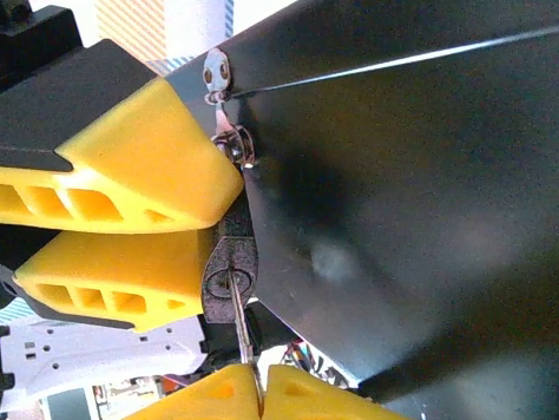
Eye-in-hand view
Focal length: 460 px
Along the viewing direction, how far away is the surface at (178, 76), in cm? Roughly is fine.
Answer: 17 centimeters
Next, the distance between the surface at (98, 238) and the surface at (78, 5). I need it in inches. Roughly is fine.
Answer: 21 inches
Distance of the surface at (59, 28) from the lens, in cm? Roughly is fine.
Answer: 14 centimeters
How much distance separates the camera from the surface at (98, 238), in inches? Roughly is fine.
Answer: 5 inches
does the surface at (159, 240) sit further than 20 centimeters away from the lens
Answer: No
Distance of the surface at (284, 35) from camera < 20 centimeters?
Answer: Yes
